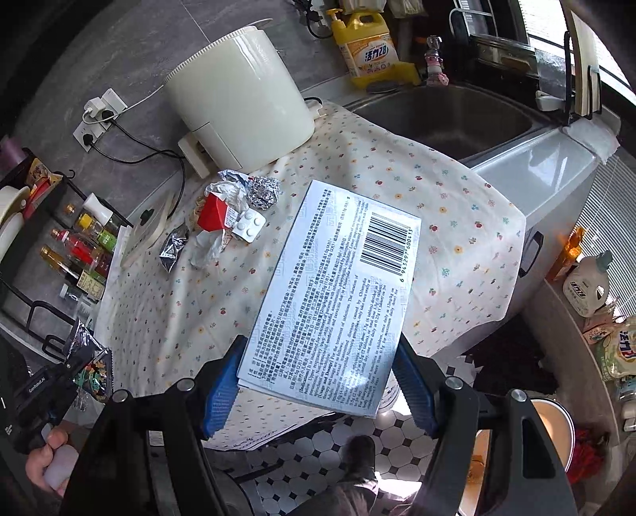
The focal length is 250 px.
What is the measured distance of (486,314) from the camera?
0.269m

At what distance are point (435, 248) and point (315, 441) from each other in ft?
3.559

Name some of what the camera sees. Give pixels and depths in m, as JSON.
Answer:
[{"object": "medicine box", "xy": [334, 290], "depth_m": 0.104}, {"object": "floral cloth", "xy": [457, 222], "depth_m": 0.199}]

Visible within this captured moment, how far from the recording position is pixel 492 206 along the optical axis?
19.1cm

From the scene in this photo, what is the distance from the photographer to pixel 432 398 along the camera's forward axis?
6.7 centimetres

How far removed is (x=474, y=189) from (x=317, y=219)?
19.6 centimetres

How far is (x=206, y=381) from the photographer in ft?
0.249

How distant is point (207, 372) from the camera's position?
8.2 centimetres

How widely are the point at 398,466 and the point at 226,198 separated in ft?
3.622

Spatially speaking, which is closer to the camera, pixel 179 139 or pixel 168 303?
pixel 168 303

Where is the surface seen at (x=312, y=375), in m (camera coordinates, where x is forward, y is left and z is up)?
(0.095, 0.002, -0.043)

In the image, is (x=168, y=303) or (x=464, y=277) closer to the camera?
(x=464, y=277)

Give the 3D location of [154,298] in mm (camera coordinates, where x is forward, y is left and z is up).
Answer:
(344, 275, -45)

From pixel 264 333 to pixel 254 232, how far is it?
0.754 feet

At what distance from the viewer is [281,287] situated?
101mm

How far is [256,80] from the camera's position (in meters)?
0.281

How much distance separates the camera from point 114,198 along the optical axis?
516mm

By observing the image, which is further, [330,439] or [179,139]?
[330,439]
